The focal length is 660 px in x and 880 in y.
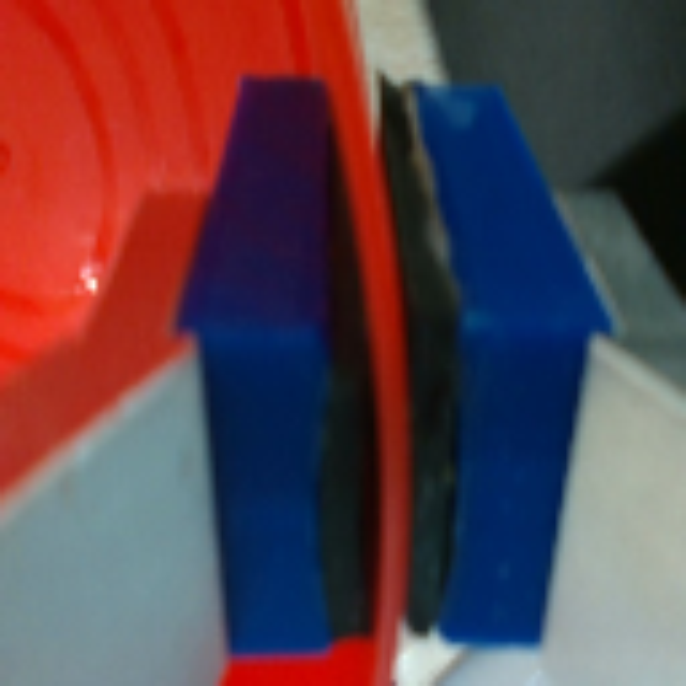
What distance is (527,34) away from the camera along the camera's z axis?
0.374m

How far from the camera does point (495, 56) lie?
14.59 inches

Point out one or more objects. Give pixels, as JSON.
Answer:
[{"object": "small glossy orange-red bowl", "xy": [109, 243]}]

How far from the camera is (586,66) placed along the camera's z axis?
0.383m

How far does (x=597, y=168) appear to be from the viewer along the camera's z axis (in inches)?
15.59

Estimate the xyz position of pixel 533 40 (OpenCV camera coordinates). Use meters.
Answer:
(0.106, -0.127, 0.375)

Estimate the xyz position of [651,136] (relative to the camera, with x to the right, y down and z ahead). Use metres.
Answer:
(0.182, -0.091, 0.396)

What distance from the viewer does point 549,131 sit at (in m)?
0.385

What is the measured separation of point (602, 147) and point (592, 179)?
0.049 ft

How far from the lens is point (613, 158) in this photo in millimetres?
396

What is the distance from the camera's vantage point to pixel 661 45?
0.388 metres

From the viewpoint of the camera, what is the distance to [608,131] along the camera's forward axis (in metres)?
0.393
